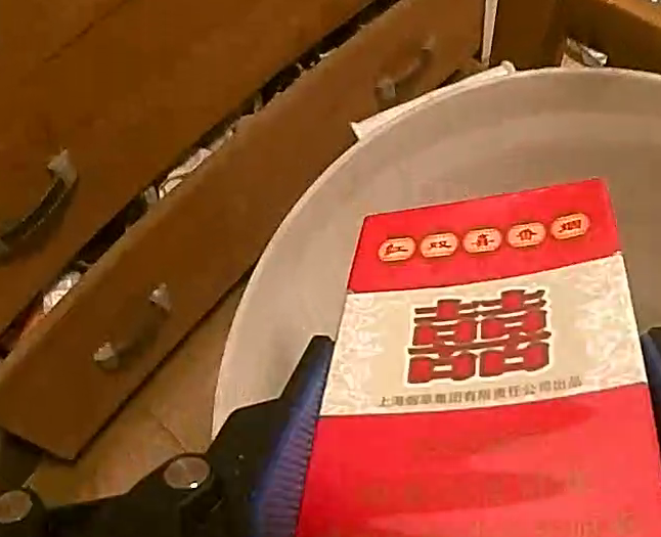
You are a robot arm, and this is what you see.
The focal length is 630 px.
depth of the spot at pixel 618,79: 19.5 cm
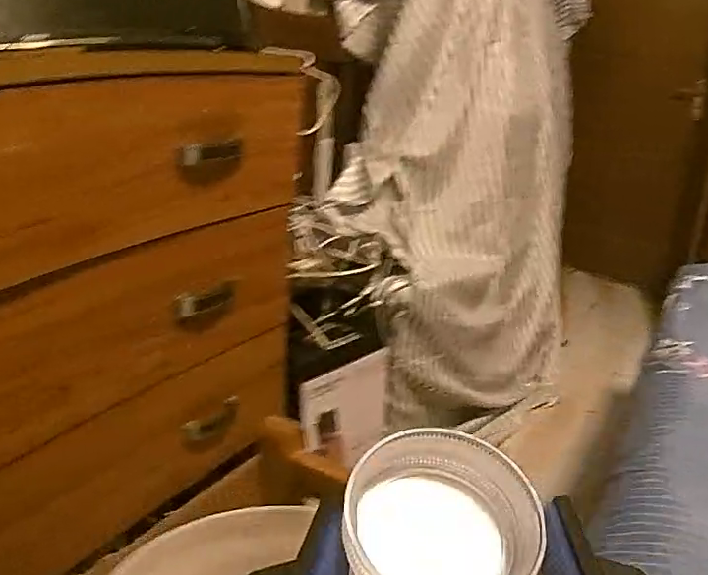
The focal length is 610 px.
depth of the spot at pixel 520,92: 138.4 cm
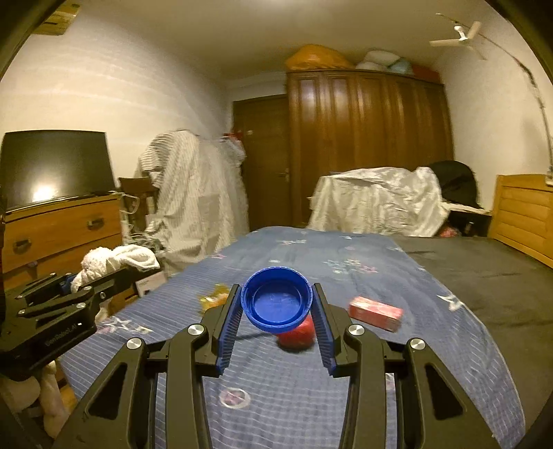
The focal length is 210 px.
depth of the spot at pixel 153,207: 144.1 cm
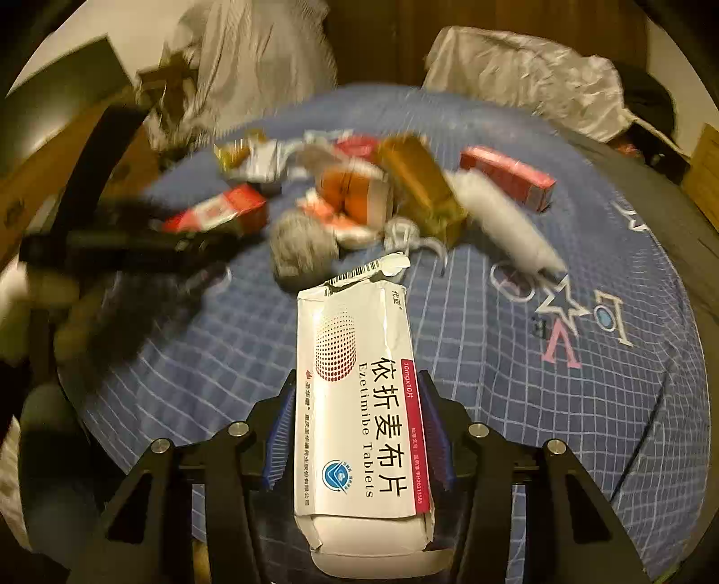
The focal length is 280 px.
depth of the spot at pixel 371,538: 6.6 cm
